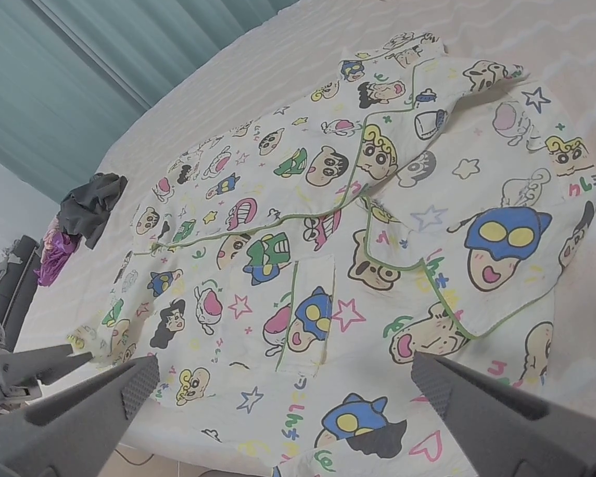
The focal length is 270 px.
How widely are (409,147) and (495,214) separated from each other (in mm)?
109

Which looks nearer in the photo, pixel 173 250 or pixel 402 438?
pixel 402 438

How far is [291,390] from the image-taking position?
0.183 meters

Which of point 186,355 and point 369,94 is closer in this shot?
point 186,355

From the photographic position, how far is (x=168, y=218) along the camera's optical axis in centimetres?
42.2

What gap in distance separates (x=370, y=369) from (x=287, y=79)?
0.503 m

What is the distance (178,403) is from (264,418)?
0.105 metres

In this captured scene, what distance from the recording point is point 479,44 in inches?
9.97

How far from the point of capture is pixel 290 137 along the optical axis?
1.148ft

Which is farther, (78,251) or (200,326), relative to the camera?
(78,251)

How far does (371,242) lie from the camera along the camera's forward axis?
0.622 ft

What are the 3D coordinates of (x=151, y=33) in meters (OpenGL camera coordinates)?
(-0.831, 1.183, -1.170)

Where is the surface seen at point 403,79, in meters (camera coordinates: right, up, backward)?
(0.125, 0.182, -0.275)

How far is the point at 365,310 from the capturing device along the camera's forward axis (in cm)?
18.1

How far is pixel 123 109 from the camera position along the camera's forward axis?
149.5 centimetres

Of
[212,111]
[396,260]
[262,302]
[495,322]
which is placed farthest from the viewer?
[212,111]

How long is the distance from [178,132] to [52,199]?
2280 mm

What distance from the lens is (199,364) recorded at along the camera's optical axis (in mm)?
238

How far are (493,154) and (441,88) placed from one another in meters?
0.077

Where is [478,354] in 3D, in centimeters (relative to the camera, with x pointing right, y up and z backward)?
(10.6, -6.8, -13.5)

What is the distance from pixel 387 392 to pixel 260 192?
0.250m

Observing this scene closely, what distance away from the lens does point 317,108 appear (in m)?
0.347

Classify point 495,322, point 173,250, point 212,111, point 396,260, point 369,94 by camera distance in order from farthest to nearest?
point 212,111 → point 173,250 → point 369,94 → point 396,260 → point 495,322
